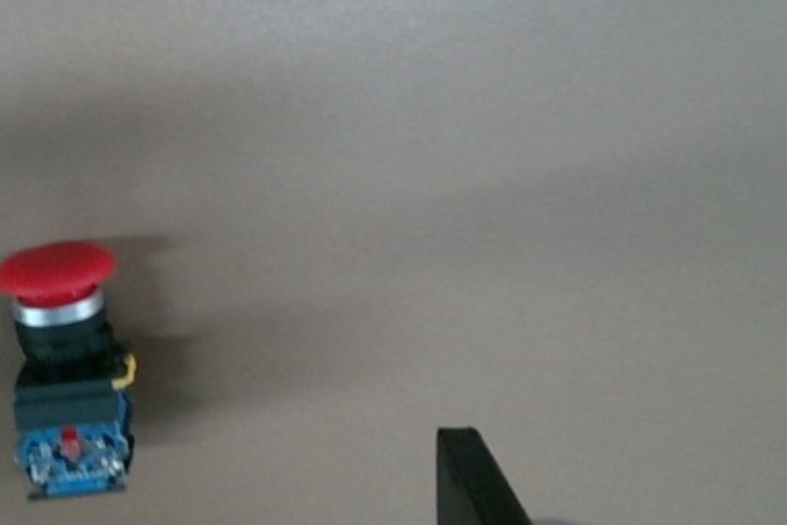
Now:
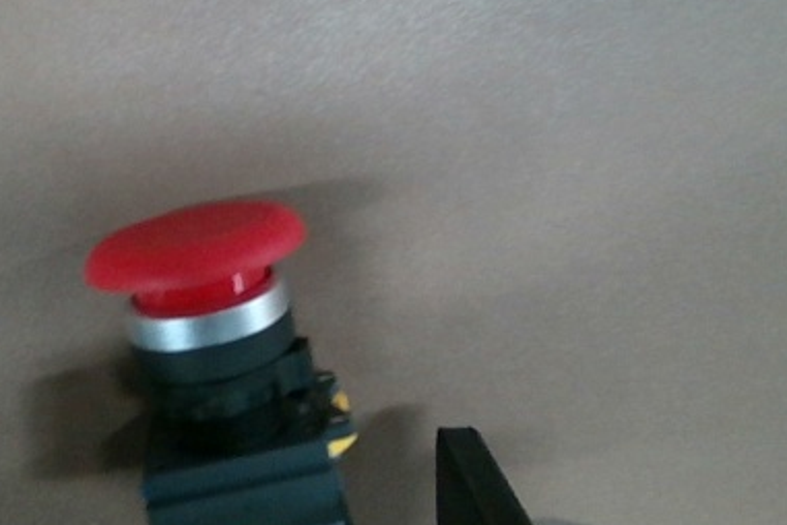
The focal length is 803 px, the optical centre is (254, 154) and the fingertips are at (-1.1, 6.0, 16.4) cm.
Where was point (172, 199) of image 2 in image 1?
[50, 236]
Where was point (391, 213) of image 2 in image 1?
[176, 257]
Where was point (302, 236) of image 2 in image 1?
[117, 268]
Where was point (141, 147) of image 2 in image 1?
[33, 205]
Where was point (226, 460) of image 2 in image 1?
[58, 384]
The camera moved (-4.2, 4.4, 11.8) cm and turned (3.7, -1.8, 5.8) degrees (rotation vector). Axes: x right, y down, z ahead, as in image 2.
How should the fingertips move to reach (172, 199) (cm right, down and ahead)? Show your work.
Match in image 1: (50, 236)
Lens distortion: small
Corrected for the turn = (50, 236) rotated by (-3.7, 1.8, -5.8) degrees = (87, 307)
Shift in y = 307 - 199 = 108 px
Pixels from centre = 307 - 154 = 153 px
Depth = (focal length × move down - pixels from centre × move ahead) / shift = (803 × 4.4 - 153 × 11.8) / 108 = (3533.2 - 1805.4) / 108 = 1727.8 / 108 = 16.0 cm
Right of the camera = (x - centre x) × depth / focal length = (172 - 254) × 16.0 / 803 = -1.6 cm
Down from the camera = (y - centre y) × depth / focal length = (199 - 154) × 16.0 / 803 = 0.9 cm
Offset = (right, down, depth) - fingertips = (-1.6, 0.9, 16.0) - (-1.1, 6.0, 16.4) = (-0.5, -5.1, -0.4) cm
Is that point where the fingertips would close? no
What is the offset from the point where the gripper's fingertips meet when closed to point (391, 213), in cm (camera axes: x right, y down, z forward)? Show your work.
Match in image 1: (176, 257)
Lens distortion: small
Corrected for the turn = (176, 257) rotated by (-3.7, 1.8, -5.8) degrees = (214, 316)
Shift in x = 214 - 391 = -177 px
Pixels from centre = 214 - 254 = -40 px
Depth = (focal length × move right - pixels from centre × move ahead) / shift = (803 × (-4.2) - (-40) × 11.8) / (-177) = (-3372.6 - (-472)) / (-177) = -2900.6 / (-177) = 16.4 cm
Right of the camera = (x - centre x) × depth / focal length = (391 - 254) × 16.4 / 803 = 2.8 cm
Down from the camera = (y - centre y) × depth / focal length = (213 - 154) × 16.4 / 803 = 1.2 cm
Offset = (right, down, depth) - fingertips = (2.8, 1.2, 16.4) - (-1.1, 6.0, 16.4) = (3.9, -4.8, 0.0) cm
Is that point where the fingertips would close? no
